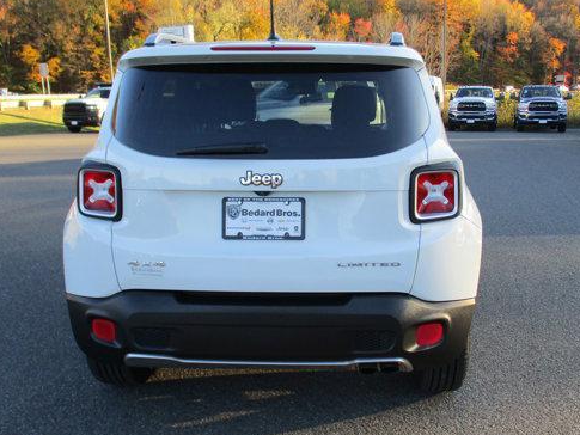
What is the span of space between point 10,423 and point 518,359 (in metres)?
2.98

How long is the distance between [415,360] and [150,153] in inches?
61.9

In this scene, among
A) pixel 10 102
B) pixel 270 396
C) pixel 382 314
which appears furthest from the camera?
pixel 10 102

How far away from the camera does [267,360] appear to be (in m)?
3.09

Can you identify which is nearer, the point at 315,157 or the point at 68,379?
the point at 315,157

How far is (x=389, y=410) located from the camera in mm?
3544

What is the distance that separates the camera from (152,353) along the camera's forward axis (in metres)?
3.16

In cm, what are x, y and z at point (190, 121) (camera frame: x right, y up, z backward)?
(-47, 46, -319)

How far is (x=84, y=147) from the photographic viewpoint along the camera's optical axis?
21.2 metres

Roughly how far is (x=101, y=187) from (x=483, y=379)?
95.6 inches

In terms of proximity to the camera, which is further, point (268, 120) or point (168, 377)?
point (168, 377)

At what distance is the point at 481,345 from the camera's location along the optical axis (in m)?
4.45

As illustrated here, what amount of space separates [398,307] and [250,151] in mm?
979

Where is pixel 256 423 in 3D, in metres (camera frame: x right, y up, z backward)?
(-0.17, -1.06, -3.43)

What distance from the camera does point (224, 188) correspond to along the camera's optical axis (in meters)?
3.02

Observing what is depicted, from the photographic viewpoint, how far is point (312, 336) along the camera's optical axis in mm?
3003

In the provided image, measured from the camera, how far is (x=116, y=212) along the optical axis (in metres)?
3.16

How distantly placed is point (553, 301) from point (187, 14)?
58.0 meters

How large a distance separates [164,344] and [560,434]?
6.52 feet

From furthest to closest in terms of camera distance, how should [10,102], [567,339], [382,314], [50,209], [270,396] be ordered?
[10,102]
[50,209]
[567,339]
[270,396]
[382,314]

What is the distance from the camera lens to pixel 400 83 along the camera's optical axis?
3188 millimetres

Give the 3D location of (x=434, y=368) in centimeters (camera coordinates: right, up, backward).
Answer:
(78, -81, -355)

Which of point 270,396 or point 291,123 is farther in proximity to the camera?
point 270,396
